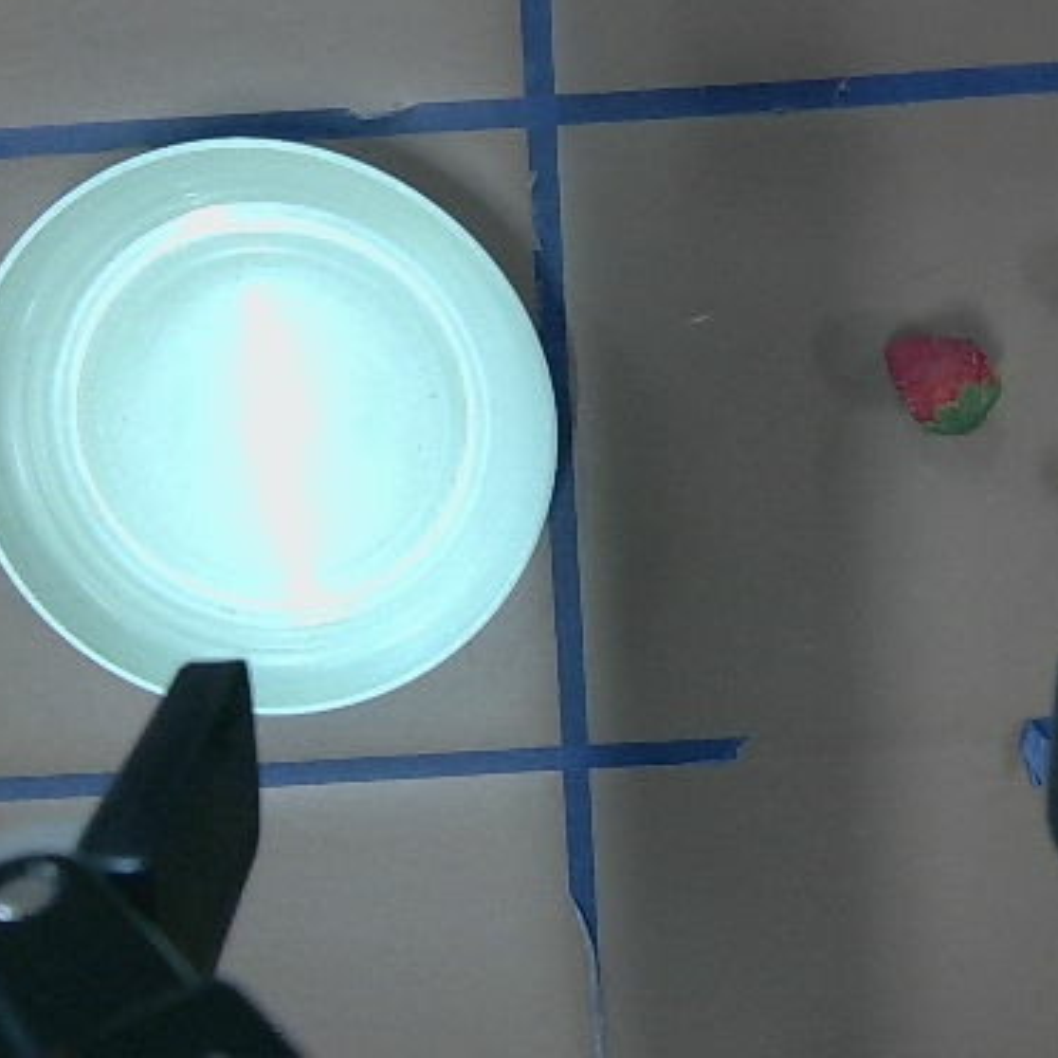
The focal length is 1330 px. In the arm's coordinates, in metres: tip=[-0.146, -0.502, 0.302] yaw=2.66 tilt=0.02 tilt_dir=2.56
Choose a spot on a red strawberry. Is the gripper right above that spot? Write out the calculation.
Red strawberry: pixel (945, 376)
Where the gripper would land: (589, 300)
Error right in the picture ≈ 0.117 m
Error up in the picture ≈ -0.023 m
Picture right, in the arm's axes = (cos(yaw), sin(yaw)) = (cos(2.66), sin(2.66)) = (-0.886, 0.463)
Picture up, in the arm's axes = (-sin(yaw), cos(yaw)) = (-0.463, -0.886)
Move = error right × picture right + error up × picture up = 0.117 × (-0.886, 0.463) + (-0.023) × (-0.463, -0.886) = (-0.093, 0.075) m
Target = tip + move = (-0.146, -0.502) + (-0.093, 0.075) = (-0.239, -0.427) m
Distance to move = √((-0.093)² + 0.075²) = 0.119 m
Lined up (within 0.02 m)? 0.119 ≥ 0.02, so no
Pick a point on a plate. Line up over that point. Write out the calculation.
Plate: pixel (257, 416)
Where the gripper would land: (589, 300)
Error right in the picture ≈ -0.115 m
Error up in the picture ≈ -0.037 m
Picture right, in the arm's axes = (cos(yaw), sin(yaw)) = (cos(2.66), sin(2.66)) = (-0.886, 0.463)
Picture up, in the arm's axes = (-sin(yaw), cos(yaw)) = (-0.463, -0.886)
Move = error right × picture right + error up × picture up = -0.115 × (-0.886, 0.463) + (-0.037) × (-0.463, -0.886) = (0.119, -0.020) m
Target = tip + move = (-0.146, -0.502) + (0.119, -0.020) = (-0.027, -0.522) m
Distance to move = √(0.119² + (-0.020)²) = 0.121 m
Lined up before the move (within 0.02 m)? 0.121 ≥ 0.02, so no
